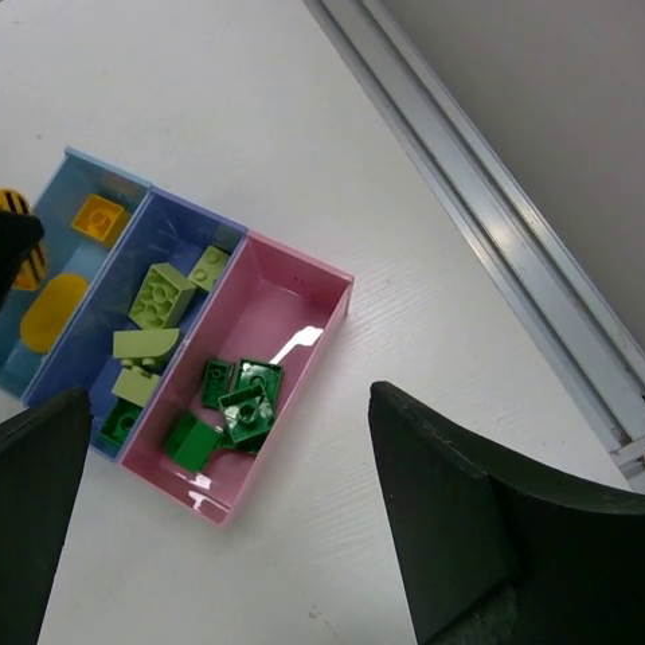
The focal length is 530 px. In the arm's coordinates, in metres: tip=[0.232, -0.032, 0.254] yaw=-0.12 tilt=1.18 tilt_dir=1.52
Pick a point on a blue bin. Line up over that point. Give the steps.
Blue bin: pixel (171, 235)
Where the gripper would land: (293, 451)
Gap right in the image ≈ -0.086 m
Gap up in the image ≈ 0.161 m
Image right, in the arm's axes = (cos(yaw), sin(yaw)) = (cos(-0.12), sin(-0.12)) = (0.993, -0.120)
Image up, in the arm's axes = (-sin(yaw), cos(yaw)) = (0.120, 0.993)
Move = gap right × image right + gap up × image up = -0.086 × (0.993, -0.120) + 0.161 × (0.120, 0.993) = (-0.066, 0.170) m
Goal = tip + move = (0.232, -0.032) + (-0.066, 0.170) = (0.166, 0.138) m
Length of the move = √((-0.066)² + 0.170²) = 0.182 m
Already lined up (within 0.02 m)? 0.182 ≥ 0.02, so no
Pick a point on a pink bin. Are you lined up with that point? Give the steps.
Pink bin: pixel (285, 303)
Where the gripper would land: (293, 451)
Gap right in the image ≈ -0.002 m
Gap up in the image ≈ 0.108 m
Image right, in the arm's axes = (cos(yaw), sin(yaw)) = (cos(-0.12), sin(-0.12)) = (0.993, -0.120)
Image up, in the arm's axes = (-sin(yaw), cos(yaw)) = (0.120, 0.993)
Move = gap right × image right + gap up × image up = -0.002 × (0.993, -0.120) + 0.108 × (0.120, 0.993) = (0.011, 0.107) m
Goal = tip + move = (0.232, -0.032) + (0.011, 0.107) = (0.243, 0.075) m
Length of the move = √(0.011² + 0.107²) = 0.108 m
Lined up (within 0.02 m)? 0.108 ≥ 0.02, so no
